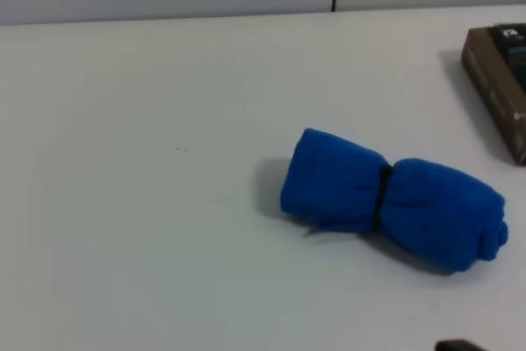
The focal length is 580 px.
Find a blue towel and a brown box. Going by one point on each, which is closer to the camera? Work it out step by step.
Blue towel: pixel (443, 214), depth ~ 40.2 cm
Brown box: pixel (494, 81), depth ~ 50.7 cm
Comparison: 40.2 < 50.7
Closer: blue towel
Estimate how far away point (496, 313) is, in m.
0.39
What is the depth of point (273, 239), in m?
0.45
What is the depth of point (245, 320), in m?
0.40
